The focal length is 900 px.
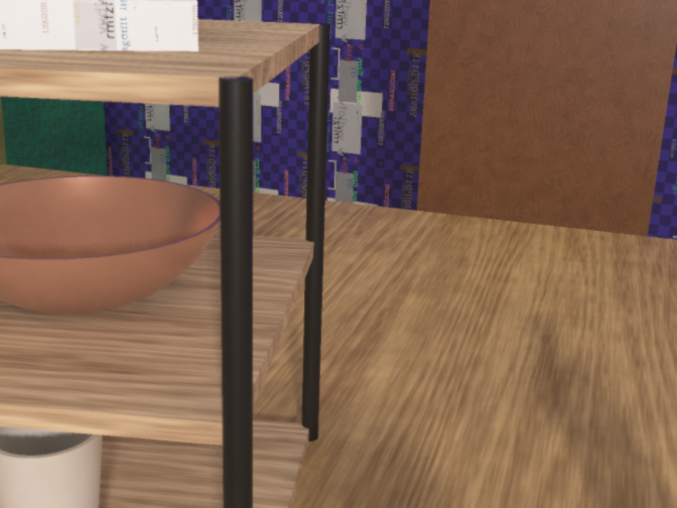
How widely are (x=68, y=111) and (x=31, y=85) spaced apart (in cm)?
255.2

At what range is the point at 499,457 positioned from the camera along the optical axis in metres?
0.739

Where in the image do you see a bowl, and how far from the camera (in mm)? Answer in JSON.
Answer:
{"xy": [73, 231], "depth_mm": 639}

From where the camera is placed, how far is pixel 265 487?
66.5 centimetres

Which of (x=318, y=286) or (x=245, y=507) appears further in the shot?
(x=318, y=286)

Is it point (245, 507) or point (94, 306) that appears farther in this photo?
point (94, 306)

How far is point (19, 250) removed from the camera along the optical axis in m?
0.613

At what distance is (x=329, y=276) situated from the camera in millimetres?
1128

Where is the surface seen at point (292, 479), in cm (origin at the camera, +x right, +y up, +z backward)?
(-3.5, -17.0, -67.6)

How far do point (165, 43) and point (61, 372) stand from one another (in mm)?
180

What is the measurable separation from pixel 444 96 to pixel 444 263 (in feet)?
1.269

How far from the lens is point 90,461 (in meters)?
0.520

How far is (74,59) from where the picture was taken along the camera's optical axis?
1.364 feet

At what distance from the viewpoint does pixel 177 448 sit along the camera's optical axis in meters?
0.712

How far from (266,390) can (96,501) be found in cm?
30.6

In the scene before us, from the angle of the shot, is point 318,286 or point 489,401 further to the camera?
point 489,401

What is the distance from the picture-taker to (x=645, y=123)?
138.9cm

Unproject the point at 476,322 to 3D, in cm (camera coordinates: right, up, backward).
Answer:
(15.4, -7.6, -100.6)
